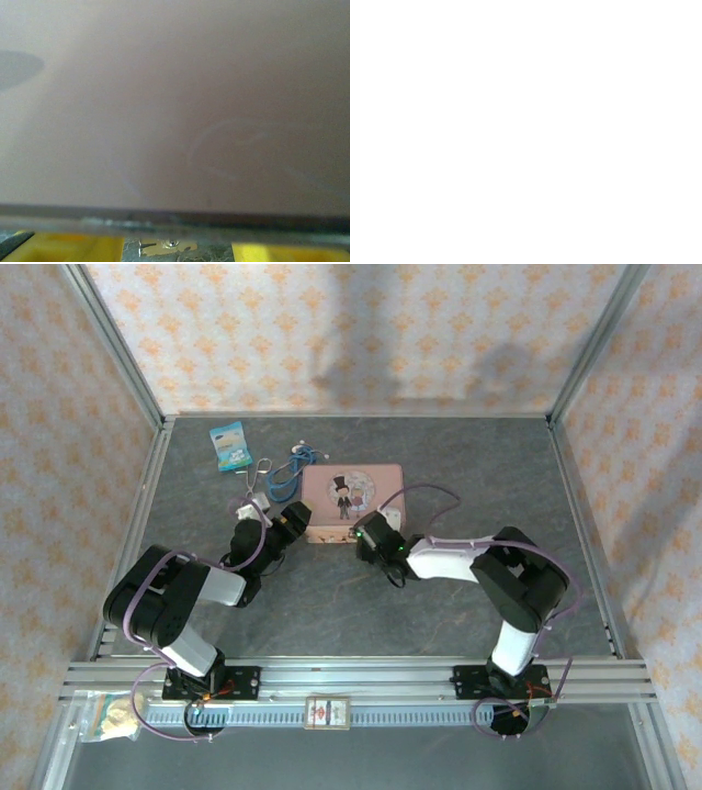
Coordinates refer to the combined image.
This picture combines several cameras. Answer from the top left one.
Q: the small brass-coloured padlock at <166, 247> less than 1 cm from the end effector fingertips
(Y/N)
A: N
